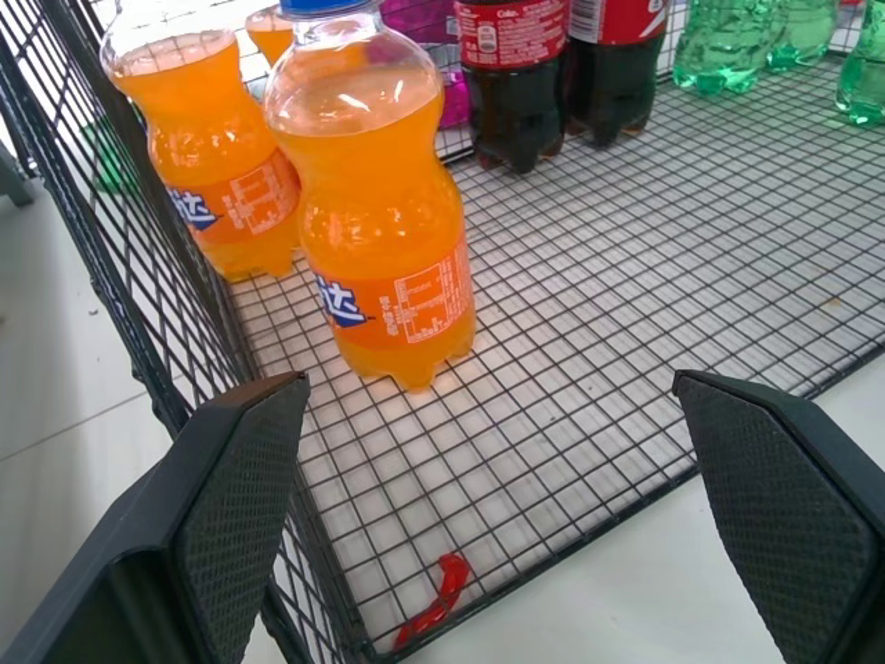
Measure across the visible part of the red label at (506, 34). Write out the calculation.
Real size ≈ 5.8 cm
Edges: (460, 35), (566, 33)
Size in the image = √((566 - 460)² + (35 - 33)²) = 106 px
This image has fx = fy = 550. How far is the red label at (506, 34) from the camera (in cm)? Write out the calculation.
Distance from the camera = focal length · real size / size in the image = 550 · 5.8 / 106 = 30.1 cm
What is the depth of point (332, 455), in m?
0.225
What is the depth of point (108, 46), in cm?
22.6
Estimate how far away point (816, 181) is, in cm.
31.1
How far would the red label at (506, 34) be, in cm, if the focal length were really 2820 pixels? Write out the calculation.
Distance from the camera = focal length · real size / size in the image = 2820 · 5.8 / 106 = 154.3 cm
